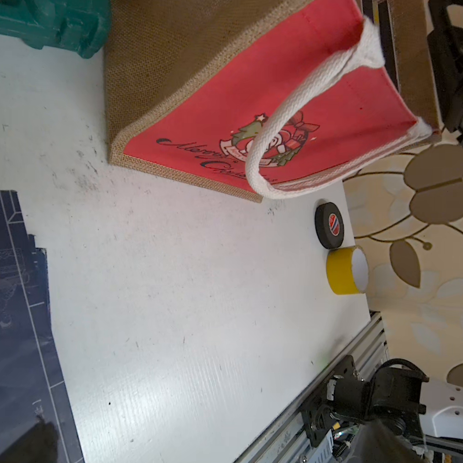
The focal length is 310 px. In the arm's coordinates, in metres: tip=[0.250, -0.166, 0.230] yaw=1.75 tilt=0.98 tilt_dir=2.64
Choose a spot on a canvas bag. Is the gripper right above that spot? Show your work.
Canvas bag: pixel (255, 103)
Where the gripper would land: (61, 392)
Offset right in the image: about 0.108 m
Offset up in the image: about 0.212 m
Image right, in the arm's axes = (cos(yaw), sin(yaw)) = (cos(1.75), sin(1.75)) = (-0.178, 0.984)
Image up, in the arm's axes = (-sin(yaw), cos(yaw)) = (-0.984, -0.178)
Move = offset right * image right + offset up * image up = 0.108 * (-0.178, 0.984) + 0.212 * (-0.984, -0.178) = (-0.228, 0.069) m
Goal = tip + move = (0.250, -0.166) + (-0.228, 0.069) = (0.022, -0.097) m
Length of the move = sqrt((-0.228)^2 + 0.069^2) = 0.238 m
Lined up (within 0.02 m)? 0.238 >= 0.02, so no
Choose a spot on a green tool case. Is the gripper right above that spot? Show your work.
Green tool case: pixel (59, 19)
Where the gripper would land: (61, 392)
Offset right in the image: about -0.023 m
Offset up in the image: about 0.279 m
Image right, in the arm's axes = (cos(yaw), sin(yaw)) = (cos(1.75), sin(1.75)) = (-0.178, 0.984)
Image up, in the arm's axes = (-sin(yaw), cos(yaw)) = (-0.984, -0.178)
Move = offset right * image right + offset up * image up = -0.023 * (-0.178, 0.984) + 0.279 * (-0.984, -0.178) = (-0.270, -0.072) m
Goal = tip + move = (0.250, -0.166) + (-0.270, -0.072) = (-0.020, -0.238) m
Length of the move = sqrt((-0.270)^2 + (-0.072)^2) = 0.279 m
Lined up (within 0.02 m)? 0.279 >= 0.02, so no
